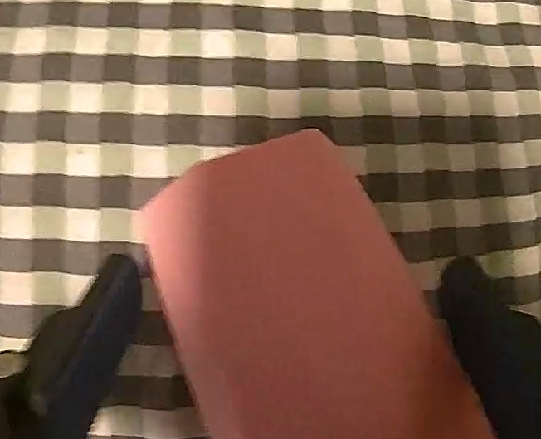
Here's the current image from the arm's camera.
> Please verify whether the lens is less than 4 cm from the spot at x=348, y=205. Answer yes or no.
No.
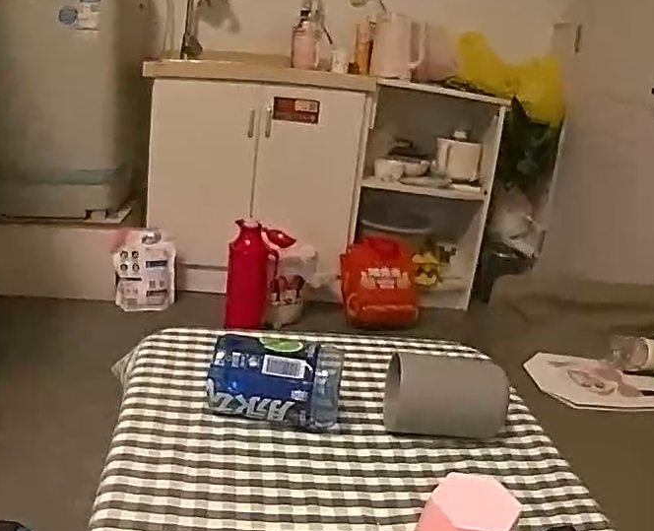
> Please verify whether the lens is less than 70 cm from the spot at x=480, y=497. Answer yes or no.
Yes.
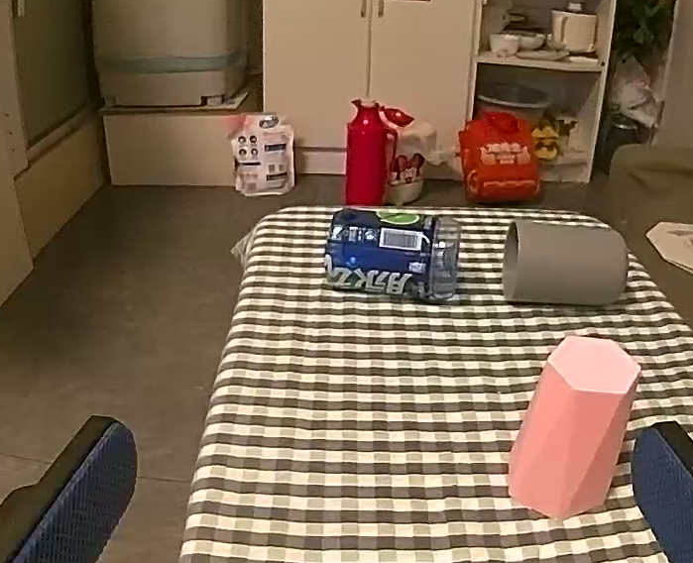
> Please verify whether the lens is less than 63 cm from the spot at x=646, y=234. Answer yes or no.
No.
